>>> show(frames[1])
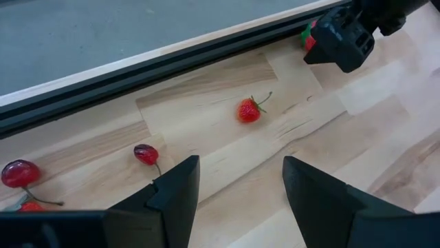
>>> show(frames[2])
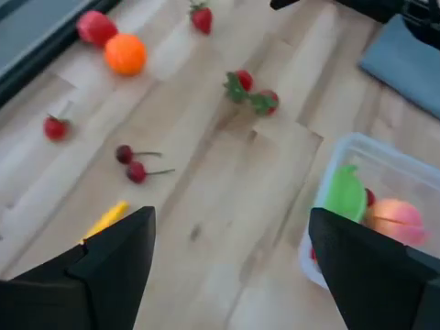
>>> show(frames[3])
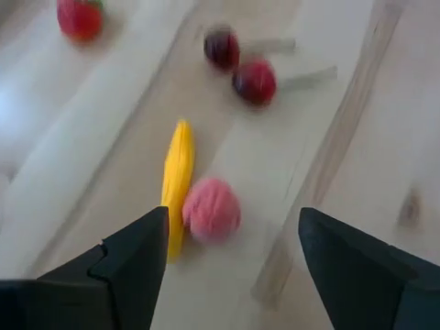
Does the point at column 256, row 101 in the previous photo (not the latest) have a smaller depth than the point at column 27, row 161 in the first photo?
no
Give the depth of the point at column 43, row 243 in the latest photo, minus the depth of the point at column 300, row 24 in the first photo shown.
-17.0 centimeters
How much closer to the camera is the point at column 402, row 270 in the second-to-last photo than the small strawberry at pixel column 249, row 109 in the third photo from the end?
18.4 centimeters
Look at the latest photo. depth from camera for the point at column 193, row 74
about 16.5 centimeters
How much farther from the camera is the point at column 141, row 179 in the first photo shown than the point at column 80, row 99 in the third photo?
5.4 centimeters
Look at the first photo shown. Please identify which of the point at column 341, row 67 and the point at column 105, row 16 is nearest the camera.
the point at column 341, row 67
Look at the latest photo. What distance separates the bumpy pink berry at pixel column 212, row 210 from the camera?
about 12.5 centimeters
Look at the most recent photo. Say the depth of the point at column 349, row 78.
about 16.0 centimeters
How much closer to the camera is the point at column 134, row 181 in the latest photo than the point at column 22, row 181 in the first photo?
3.7 centimeters
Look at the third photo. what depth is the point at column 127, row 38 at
about 17.5 centimeters
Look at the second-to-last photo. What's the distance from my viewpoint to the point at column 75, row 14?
about 40.5 centimeters
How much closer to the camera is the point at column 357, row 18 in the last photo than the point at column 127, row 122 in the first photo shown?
5.8 centimeters
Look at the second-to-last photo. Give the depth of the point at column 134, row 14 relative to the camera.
about 44.0 centimeters
